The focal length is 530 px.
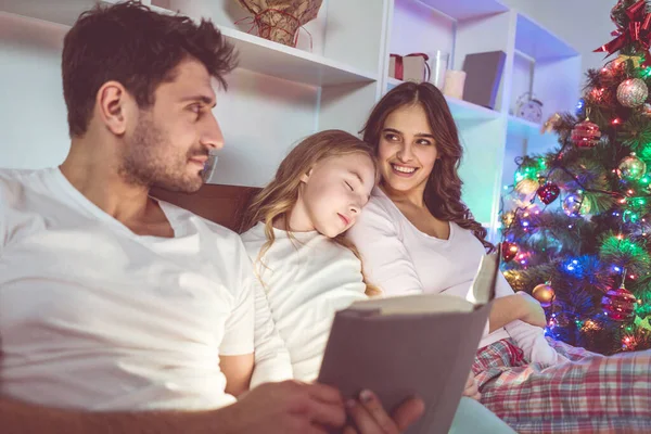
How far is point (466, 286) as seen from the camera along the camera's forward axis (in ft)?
4.66

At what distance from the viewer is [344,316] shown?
1.76 feet

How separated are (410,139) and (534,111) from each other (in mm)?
1396

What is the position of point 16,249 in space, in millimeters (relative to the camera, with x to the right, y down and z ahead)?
(-416, 43, 711)

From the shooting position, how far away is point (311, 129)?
6.14ft

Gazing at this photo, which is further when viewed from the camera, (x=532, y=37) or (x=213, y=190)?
(x=532, y=37)

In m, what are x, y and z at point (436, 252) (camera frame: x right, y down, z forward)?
(0.30, 0.10, 1.42)

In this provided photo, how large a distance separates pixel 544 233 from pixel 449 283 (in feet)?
3.11

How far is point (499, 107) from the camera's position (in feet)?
7.20

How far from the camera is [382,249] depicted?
1285 millimetres

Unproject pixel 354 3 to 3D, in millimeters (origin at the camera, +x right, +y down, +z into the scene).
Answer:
(95, -706, 1749)

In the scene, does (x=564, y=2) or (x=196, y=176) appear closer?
(x=196, y=176)

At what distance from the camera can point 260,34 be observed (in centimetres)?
147

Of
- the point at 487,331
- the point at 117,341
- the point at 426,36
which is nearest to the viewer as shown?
the point at 117,341

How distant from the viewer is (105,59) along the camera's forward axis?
795 millimetres

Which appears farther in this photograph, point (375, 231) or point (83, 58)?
point (375, 231)

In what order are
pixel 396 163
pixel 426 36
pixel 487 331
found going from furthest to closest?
pixel 426 36 → pixel 396 163 → pixel 487 331

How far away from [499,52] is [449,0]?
30 cm

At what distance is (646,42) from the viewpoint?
6.27ft

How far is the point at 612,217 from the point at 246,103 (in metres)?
1.41

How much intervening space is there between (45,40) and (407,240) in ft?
3.34

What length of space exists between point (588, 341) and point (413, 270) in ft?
3.65

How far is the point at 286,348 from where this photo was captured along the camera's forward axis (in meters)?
1.06
